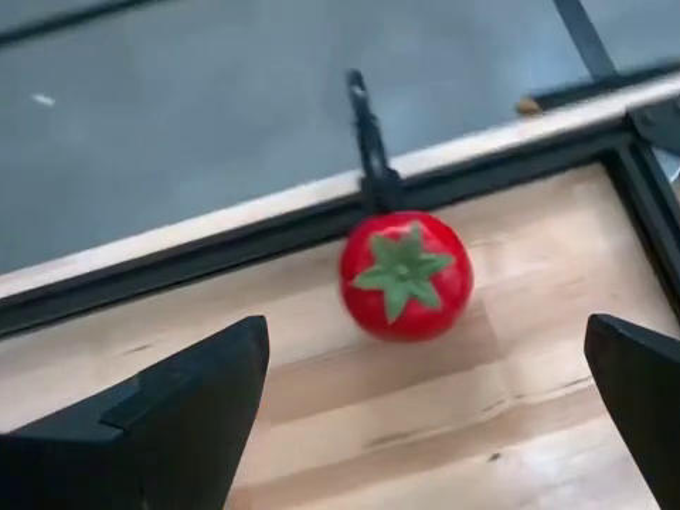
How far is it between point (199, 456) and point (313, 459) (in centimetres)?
20.1

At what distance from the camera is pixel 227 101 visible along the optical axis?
1.42 meters

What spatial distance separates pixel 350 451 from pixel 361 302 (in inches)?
3.69

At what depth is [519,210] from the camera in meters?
0.28

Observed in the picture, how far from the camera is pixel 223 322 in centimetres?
29.6

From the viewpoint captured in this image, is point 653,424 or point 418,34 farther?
point 418,34

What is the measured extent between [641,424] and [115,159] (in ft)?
5.14

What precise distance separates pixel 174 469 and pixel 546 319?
0.771ft

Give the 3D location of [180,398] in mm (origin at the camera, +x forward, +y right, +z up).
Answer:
(73, -24, -22)

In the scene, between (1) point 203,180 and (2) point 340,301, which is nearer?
(2) point 340,301

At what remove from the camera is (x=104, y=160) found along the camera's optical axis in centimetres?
144.5

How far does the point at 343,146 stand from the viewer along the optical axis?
1.29 m

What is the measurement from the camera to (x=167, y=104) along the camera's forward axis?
1.46 m

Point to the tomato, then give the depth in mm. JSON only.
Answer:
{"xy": [407, 276], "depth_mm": 219}

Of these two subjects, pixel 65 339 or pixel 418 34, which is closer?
pixel 65 339

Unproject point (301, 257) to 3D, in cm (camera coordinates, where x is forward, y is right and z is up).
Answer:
(29.8, -2.4, -0.1)

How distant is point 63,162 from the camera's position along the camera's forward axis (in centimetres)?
147.4

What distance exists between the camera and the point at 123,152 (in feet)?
4.73
